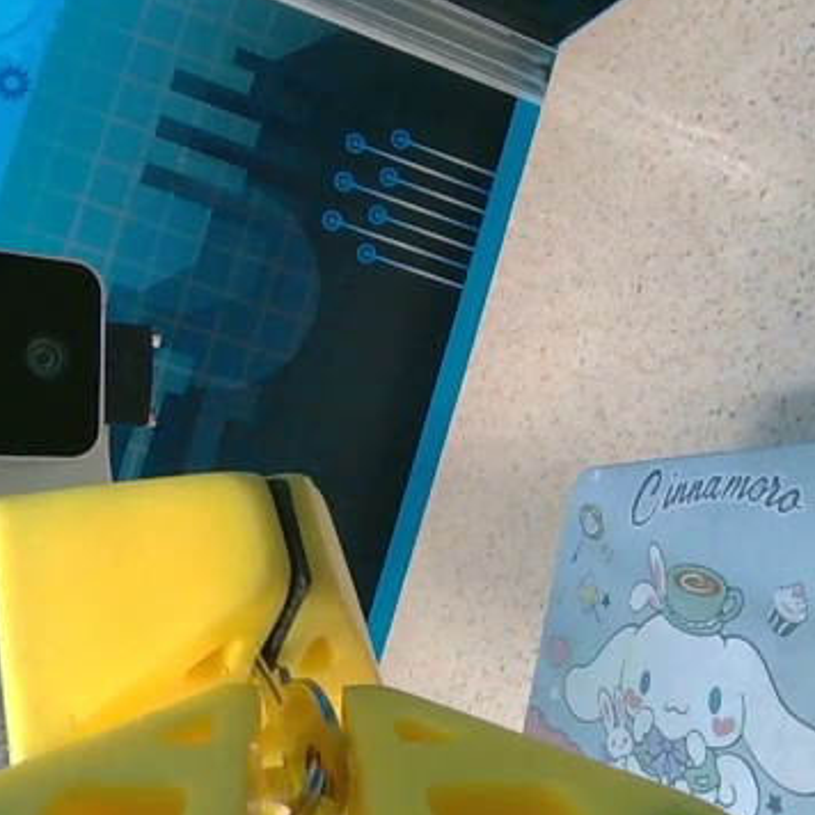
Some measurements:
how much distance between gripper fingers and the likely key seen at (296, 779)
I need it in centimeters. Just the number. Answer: 0.9
